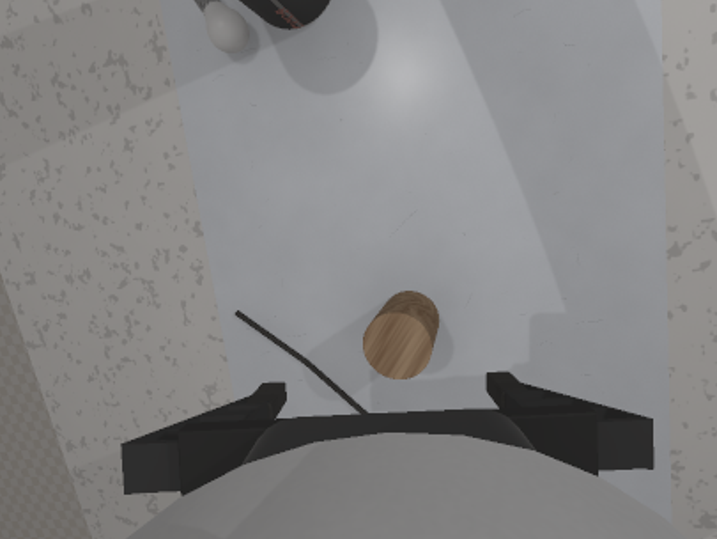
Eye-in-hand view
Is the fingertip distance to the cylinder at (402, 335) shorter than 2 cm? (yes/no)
No
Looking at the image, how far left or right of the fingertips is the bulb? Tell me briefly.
Approximately 8.6 cm left.
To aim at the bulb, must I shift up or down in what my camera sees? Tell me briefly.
Up in the wrist-cam view.
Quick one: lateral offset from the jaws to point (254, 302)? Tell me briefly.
Roughly 8.4 cm left for point (254, 302).
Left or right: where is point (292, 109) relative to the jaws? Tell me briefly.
Left, no doubt.
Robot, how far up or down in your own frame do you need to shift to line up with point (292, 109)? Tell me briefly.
About 13.4 cm up.
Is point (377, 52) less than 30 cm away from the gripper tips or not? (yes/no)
Yes
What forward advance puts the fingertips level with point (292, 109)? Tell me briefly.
8.7 cm or so.
